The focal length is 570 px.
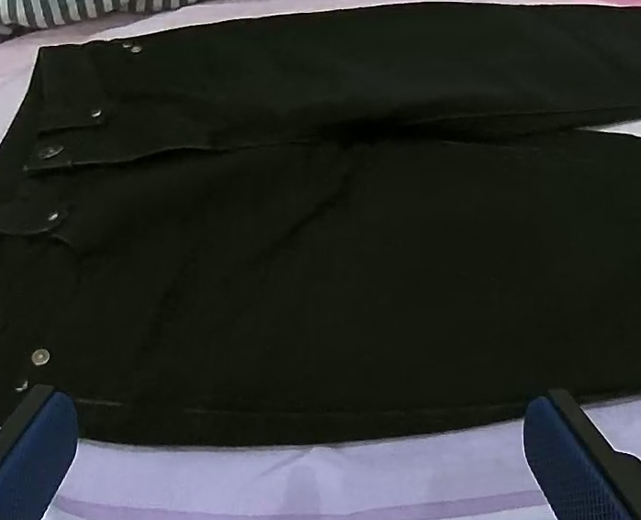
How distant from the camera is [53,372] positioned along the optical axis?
0.257m

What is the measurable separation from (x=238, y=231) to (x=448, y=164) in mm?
140

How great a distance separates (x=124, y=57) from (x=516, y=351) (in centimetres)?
39.1

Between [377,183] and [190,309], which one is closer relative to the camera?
[190,309]

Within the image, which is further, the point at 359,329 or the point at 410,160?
the point at 410,160

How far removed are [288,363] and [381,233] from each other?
0.315 feet

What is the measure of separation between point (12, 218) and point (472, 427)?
28.9 centimetres

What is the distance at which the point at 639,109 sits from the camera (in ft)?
1.294

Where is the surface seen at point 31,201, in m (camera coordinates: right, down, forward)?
(-0.184, -0.036, 0.327)

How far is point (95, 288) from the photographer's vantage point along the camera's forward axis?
289 mm

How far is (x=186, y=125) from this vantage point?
0.364 metres

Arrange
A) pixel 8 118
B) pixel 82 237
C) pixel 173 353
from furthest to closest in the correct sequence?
pixel 8 118 → pixel 82 237 → pixel 173 353

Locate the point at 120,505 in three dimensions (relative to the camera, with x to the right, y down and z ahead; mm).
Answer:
(-86, 109, 220)

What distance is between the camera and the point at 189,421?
24.4 centimetres

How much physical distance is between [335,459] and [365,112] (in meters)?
0.225

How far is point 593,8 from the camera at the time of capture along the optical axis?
0.508 meters

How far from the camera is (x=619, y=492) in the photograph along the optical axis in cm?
7.4

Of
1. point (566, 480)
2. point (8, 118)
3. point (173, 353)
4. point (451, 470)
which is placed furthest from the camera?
point (8, 118)

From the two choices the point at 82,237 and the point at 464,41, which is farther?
the point at 464,41

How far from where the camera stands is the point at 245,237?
12.39 inches

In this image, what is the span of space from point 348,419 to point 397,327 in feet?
0.179

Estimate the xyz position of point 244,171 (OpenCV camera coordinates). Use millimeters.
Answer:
(-46, -54, 341)

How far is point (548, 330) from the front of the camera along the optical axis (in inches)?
10.67
